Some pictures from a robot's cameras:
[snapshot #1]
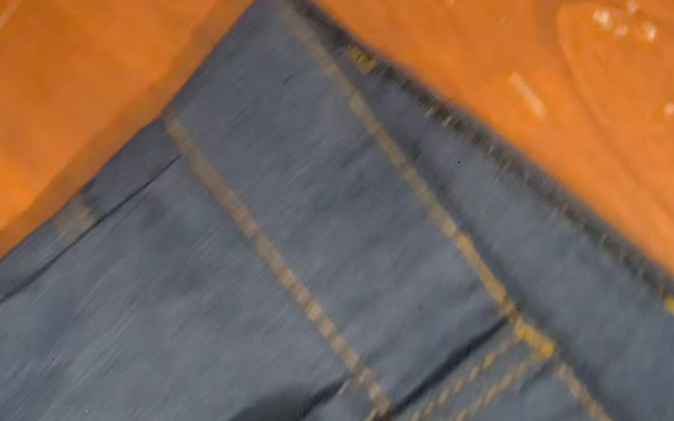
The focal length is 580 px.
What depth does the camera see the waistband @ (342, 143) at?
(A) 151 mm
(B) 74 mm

(A)

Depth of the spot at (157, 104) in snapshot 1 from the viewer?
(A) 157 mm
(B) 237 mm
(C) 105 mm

(A)

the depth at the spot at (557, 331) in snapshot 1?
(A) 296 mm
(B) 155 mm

(B)

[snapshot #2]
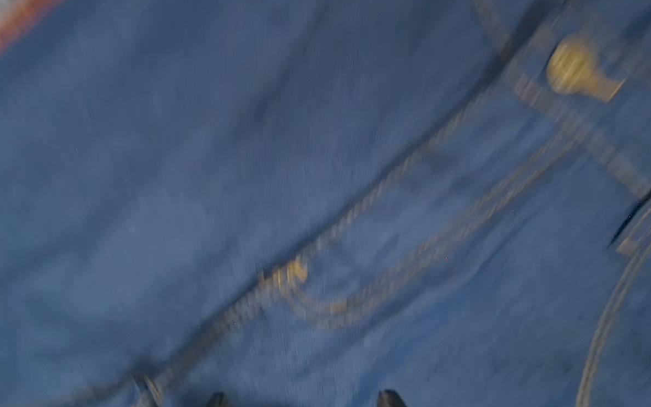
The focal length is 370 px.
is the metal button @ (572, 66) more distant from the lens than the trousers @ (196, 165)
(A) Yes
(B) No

(B)

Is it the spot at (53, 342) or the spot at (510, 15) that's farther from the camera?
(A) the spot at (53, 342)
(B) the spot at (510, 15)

(A)

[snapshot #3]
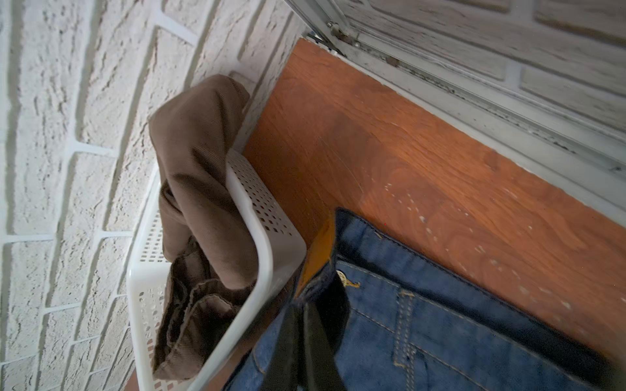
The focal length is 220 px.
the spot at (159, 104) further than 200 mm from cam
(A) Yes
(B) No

(A)

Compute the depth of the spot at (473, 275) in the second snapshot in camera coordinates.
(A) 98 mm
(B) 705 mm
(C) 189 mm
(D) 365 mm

(C)

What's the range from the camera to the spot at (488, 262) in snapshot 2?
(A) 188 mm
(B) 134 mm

(A)

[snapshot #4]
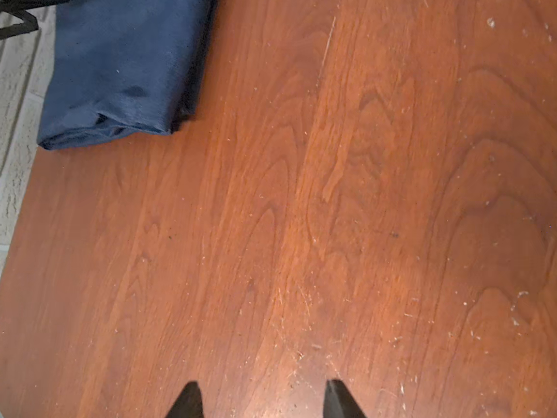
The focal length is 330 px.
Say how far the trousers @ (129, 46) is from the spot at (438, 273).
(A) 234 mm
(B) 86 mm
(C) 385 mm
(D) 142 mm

(C)

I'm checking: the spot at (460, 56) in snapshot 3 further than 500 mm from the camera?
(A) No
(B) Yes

(A)

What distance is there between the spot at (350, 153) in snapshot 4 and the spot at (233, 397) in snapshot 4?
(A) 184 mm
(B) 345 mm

(A)

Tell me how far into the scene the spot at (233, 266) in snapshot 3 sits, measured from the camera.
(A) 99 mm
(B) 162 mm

(B)

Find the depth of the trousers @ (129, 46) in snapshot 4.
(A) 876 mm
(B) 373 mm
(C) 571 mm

(B)

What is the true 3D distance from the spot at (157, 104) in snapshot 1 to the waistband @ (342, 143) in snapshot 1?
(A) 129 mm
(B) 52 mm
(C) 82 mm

(B)

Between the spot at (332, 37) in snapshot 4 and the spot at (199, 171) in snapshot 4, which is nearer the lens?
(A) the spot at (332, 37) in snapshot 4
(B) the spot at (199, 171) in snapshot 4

(A)

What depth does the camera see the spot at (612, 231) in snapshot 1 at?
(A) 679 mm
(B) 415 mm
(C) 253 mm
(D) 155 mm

(D)

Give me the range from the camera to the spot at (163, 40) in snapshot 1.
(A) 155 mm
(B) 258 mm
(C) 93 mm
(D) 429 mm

(A)

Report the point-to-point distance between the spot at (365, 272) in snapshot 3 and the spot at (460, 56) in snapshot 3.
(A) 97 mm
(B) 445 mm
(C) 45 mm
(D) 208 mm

(D)

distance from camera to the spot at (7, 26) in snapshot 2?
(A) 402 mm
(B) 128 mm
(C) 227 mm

(C)

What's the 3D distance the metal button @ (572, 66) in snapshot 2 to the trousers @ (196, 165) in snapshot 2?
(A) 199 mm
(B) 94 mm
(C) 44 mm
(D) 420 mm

(A)

